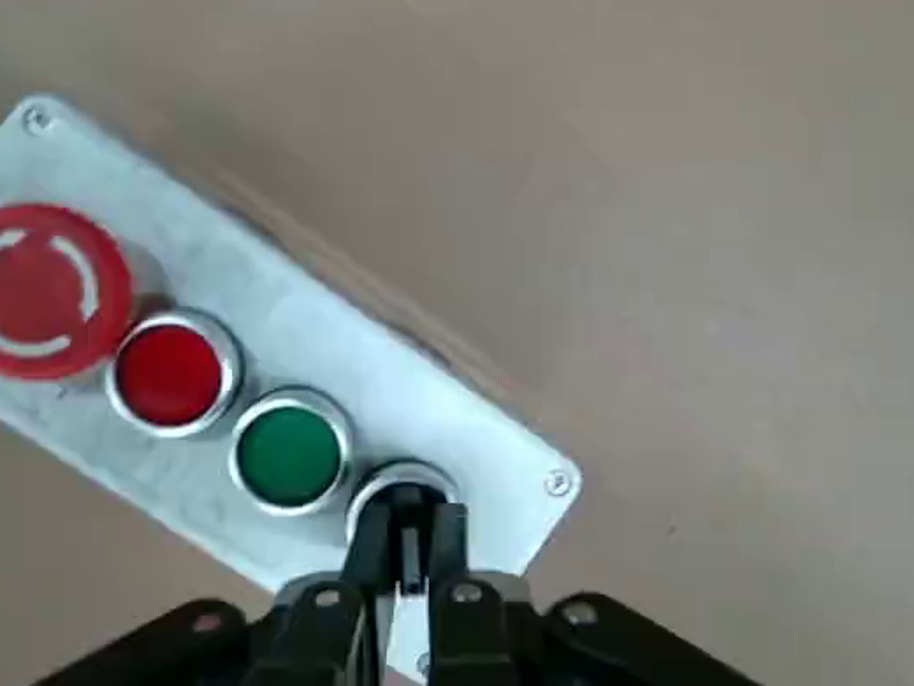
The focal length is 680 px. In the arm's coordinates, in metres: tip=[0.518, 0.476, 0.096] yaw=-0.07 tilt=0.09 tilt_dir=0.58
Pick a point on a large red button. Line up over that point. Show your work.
Large red button: at (37, 282)
Spot straight below the gripper: (418, 435)
Offset right in the image ~ -0.081 m
Offset up in the image ~ 0.058 m
Image right, in the arm's axes = (cos(yaw), sin(yaw)) = (cos(-0.07), sin(-0.07)) = (0.998, -0.070)
Image up, in the arm's axes = (-sin(yaw), cos(yaw)) = (0.070, 0.998)
Move = offset right * image right + offset up * image up = -0.081 * (0.998, -0.070) + 0.058 * (0.070, 0.998) = (-0.077, 0.064) m
Goal = tip + move = (0.518, 0.476) + (-0.077, 0.064) = (0.441, 0.540) m
Length of the move = sqrt((-0.077)**2 + 0.064**2) = 0.100 m
Already lined up (within 0.02 m)? 0.100 >= 0.02, so no
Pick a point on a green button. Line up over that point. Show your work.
Green button: at (290, 458)
Spot straight below the gripper: (418, 435)
Offset right in the image ~ -0.031 m
Offset up in the image ~ 0.017 m, ignoring height (the point only appears below the landing spot because of the viewpoint)
Image right, in the arm's axes = (cos(yaw), sin(yaw)) = (cos(-0.07), sin(-0.07)) = (0.998, -0.070)
Image up, in the arm's axes = (-sin(yaw), cos(yaw)) = (0.070, 0.998)
Move = offset right * image right + offset up * image up = -0.031 * (0.998, -0.070) + 0.017 * (0.070, 0.998) = (-0.030, 0.019) m
Goal = tip + move = (0.518, 0.476) + (-0.030, 0.019) = (0.488, 0.495) m
Length of the move = sqrt((-0.030)**2 + 0.019**2) = 0.036 m
Already lined up (within 0.02 m)? 0.036 >= 0.02, so no
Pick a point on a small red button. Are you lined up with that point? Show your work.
Small red button: at (169, 372)
Spot straight below the gripper: (418, 435)
Offset right in the image ~ -0.058 m
Offset up in the image ~ 0.037 m
Image right, in the arm's axes = (cos(yaw), sin(yaw)) = (cos(-0.07), sin(-0.07)) = (0.998, -0.070)
Image up, in the arm's axes = (-sin(yaw), cos(yaw)) = (0.070, 0.998)
Move = offset right * image right + offset up * image up = -0.058 * (0.998, -0.070) + 0.037 * (0.070, 0.998) = (-0.055, 0.041) m
Goal = tip + move = (0.518, 0.476) + (-0.055, 0.041) = (0.463, 0.517) m
Length of the move = sqrt((-0.055)**2 + 0.041**2) = 0.069 m
Lined up (within 0.02 m)? 0.069 >= 0.02, so no
